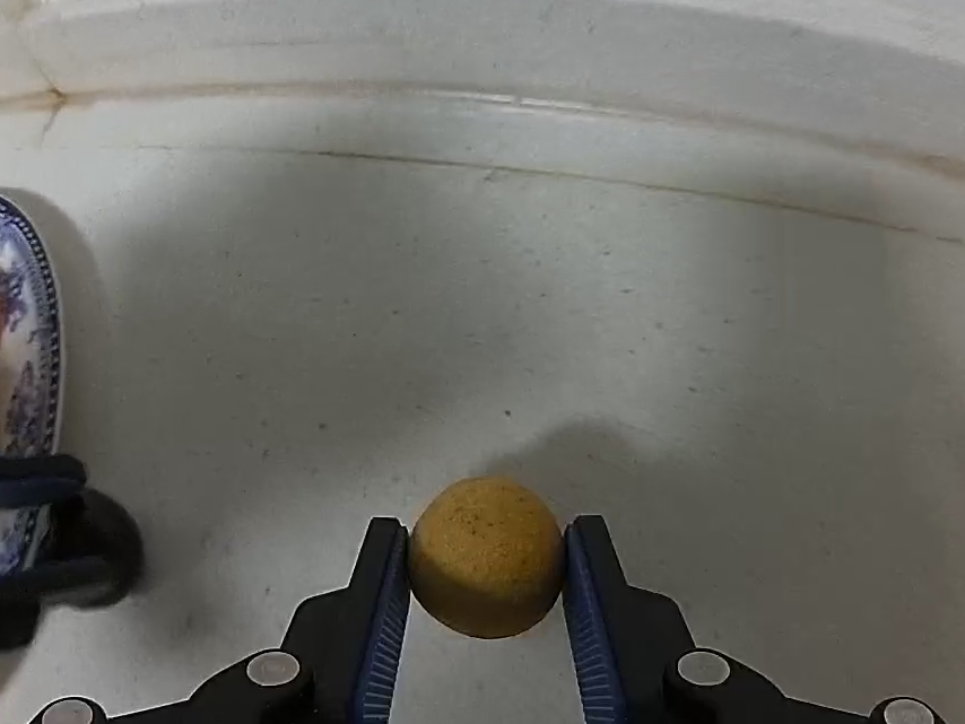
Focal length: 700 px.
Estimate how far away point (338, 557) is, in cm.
15.6
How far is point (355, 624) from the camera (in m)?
0.09
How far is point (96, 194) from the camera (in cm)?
22.0
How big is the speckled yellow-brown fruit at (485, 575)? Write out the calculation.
Physical size ≈ 2.7 cm
Opposite edges: (485, 478), (485, 637)
Apparent size = 637 - 478 = 159 px
